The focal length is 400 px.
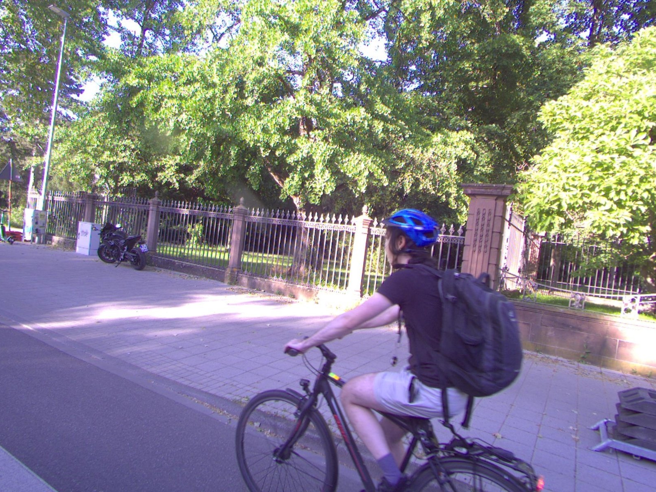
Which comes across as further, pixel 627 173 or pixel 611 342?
pixel 611 342

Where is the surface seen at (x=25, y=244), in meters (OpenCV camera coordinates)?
(-11.40, -0.04, 15.64)

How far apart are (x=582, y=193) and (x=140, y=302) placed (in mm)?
7531

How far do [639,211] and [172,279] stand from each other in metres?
9.89

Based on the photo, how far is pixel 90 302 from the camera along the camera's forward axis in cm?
742

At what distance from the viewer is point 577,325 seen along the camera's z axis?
646cm

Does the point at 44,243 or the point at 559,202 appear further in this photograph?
the point at 44,243

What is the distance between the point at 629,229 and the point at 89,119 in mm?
19145

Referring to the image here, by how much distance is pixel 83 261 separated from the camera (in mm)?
12343

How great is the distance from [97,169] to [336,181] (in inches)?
485

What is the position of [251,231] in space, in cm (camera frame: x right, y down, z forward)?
(-197, -35, 1045)

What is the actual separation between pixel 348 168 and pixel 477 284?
774cm

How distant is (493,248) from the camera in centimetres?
717

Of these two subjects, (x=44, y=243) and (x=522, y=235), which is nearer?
(x=522, y=235)

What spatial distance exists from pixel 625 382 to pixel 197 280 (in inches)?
369

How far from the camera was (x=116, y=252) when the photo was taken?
11.7m

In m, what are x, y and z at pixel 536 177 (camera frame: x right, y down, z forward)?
(3.39, -1.07, 6.50)

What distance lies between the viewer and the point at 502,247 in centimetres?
737

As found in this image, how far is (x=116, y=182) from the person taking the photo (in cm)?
1932

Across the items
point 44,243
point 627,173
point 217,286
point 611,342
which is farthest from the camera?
point 44,243

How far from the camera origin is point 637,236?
17.1 feet

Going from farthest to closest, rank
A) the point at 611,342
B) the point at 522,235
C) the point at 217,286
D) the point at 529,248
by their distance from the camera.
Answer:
the point at 529,248 → the point at 522,235 → the point at 217,286 → the point at 611,342

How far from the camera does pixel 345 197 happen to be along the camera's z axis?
2412 centimetres
